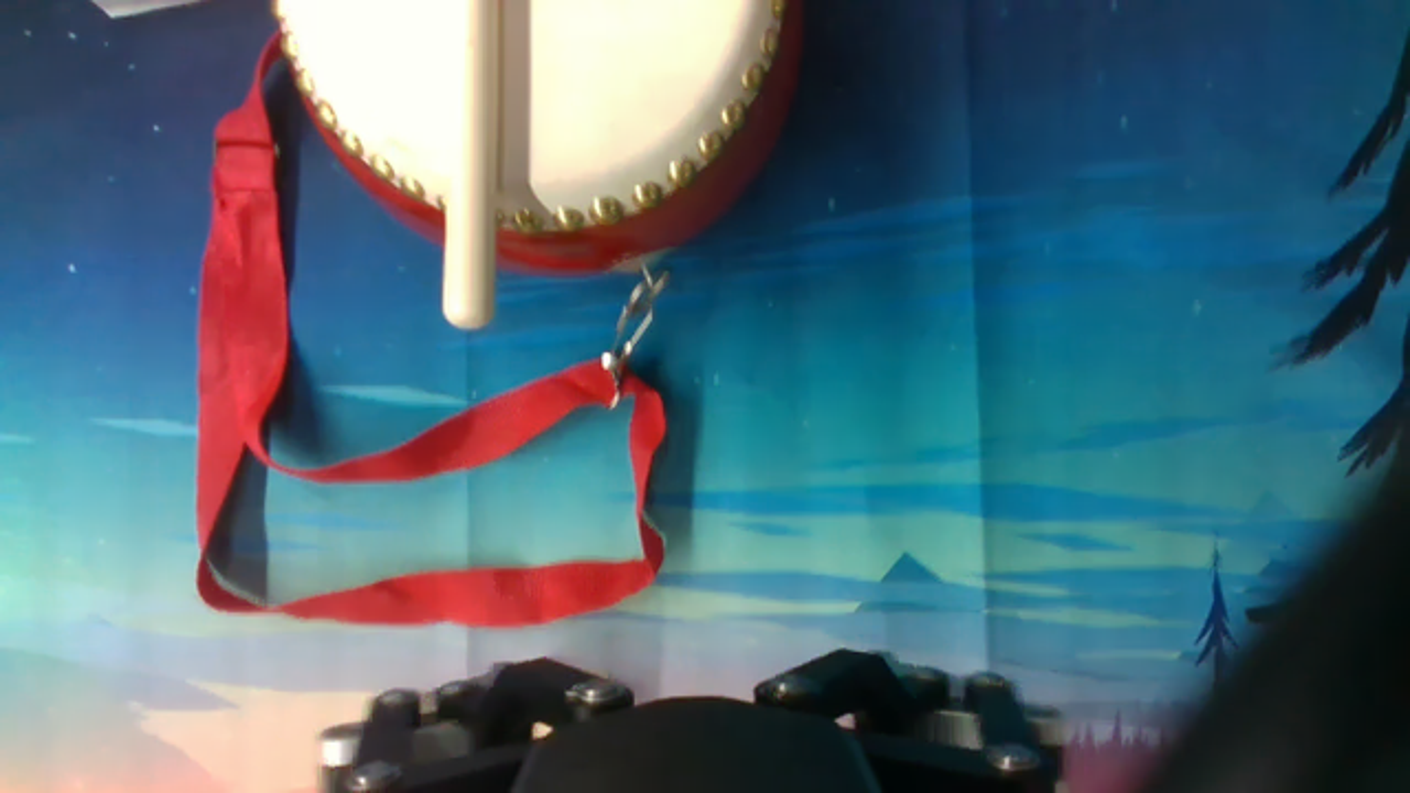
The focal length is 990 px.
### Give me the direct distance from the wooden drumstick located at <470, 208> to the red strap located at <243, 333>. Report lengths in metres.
0.170m.

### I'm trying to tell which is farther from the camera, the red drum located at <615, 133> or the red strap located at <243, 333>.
The red strap.

